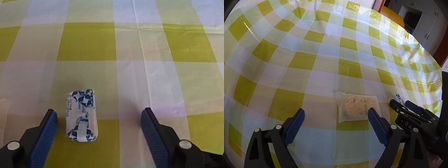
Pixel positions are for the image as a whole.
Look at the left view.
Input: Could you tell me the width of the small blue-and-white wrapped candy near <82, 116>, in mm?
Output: 21 mm.
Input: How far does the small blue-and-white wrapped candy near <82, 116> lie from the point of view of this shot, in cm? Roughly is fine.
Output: 11 cm.
